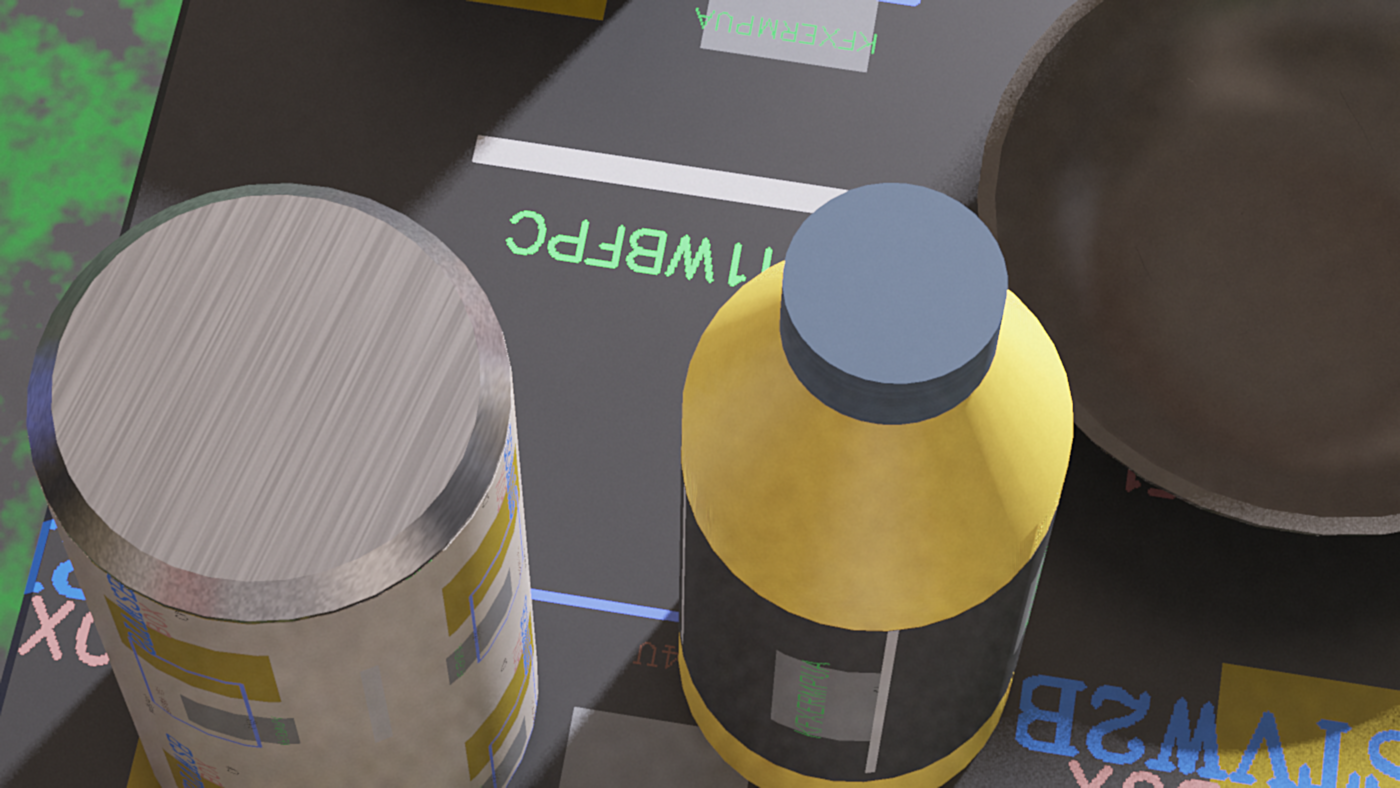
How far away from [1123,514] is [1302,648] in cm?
3.8

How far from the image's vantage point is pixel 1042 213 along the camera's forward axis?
60.8cm

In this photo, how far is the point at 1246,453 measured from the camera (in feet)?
1.96

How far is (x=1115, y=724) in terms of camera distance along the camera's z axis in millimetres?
583

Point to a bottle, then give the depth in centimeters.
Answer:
(866, 498), 48.0 centimeters

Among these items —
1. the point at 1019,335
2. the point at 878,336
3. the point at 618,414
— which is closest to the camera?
the point at 878,336

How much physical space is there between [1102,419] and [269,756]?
0.520 feet

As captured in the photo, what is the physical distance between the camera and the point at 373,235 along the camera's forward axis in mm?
483

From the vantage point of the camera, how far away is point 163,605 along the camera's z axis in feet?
1.52

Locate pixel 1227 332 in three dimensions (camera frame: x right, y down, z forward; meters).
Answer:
(0.092, -0.011, 0.609)

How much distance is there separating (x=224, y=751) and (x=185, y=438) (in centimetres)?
6.5

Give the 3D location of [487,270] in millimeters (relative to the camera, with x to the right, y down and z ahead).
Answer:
(-38, -22, 618)

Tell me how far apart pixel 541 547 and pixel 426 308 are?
0.406 feet

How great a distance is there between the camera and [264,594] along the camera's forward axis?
46.1 centimetres

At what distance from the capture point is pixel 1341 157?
625 millimetres

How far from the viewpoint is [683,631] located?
0.56m

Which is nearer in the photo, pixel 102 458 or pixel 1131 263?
pixel 102 458

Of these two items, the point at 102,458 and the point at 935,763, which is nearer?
the point at 102,458
